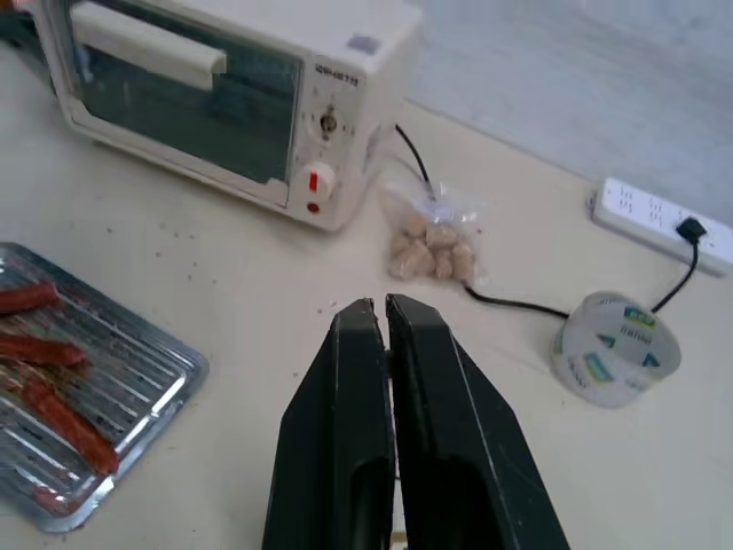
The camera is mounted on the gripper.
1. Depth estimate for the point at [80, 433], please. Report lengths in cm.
29.6 cm
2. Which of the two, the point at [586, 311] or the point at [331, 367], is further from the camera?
the point at [586, 311]
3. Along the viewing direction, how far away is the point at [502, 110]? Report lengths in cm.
69.3 cm
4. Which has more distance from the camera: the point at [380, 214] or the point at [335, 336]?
the point at [380, 214]
